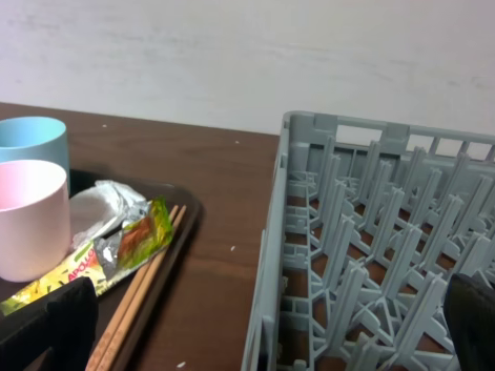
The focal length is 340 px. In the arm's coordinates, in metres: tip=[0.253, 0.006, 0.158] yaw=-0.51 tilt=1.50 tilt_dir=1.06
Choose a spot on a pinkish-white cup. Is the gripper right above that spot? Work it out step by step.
Pinkish-white cup: pixel (7, 199)
Where the gripper would land: below the picture
Error right in the picture: about -0.222 m
Error up in the picture: about 0.178 m
Picture right, in the arm's axes = (cos(yaw), sin(yaw)) = (cos(-0.51), sin(-0.51)) = (0.873, -0.488)
Picture up, in the arm's axes = (-sin(yaw), cos(yaw)) = (0.488, 0.873)
Move = error right * picture right + error up * picture up = -0.222 * (0.873, -0.488) + 0.178 * (0.488, 0.873) = (-0.107, 0.264) m
New position = tip + move = (0.253, 0.006) + (-0.107, 0.264) = (0.146, 0.270) m
Length of the move = sqrt((-0.107)^2 + 0.264^2) = 0.285 m
Lined up (within 0.02 m)? 0.285 >= 0.02, so no
